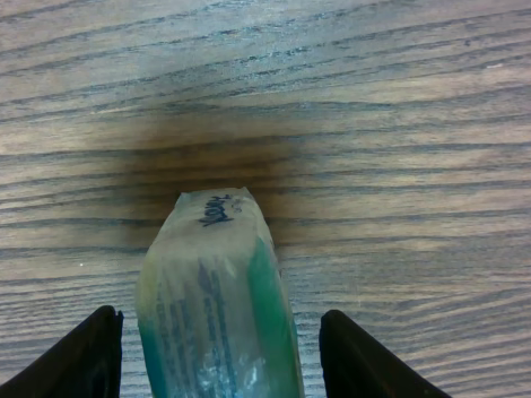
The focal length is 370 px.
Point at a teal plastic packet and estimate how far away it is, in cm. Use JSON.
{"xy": [217, 329], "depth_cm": 6.9}
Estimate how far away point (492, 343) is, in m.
0.127
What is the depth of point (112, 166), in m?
0.116
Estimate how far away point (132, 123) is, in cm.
11.3
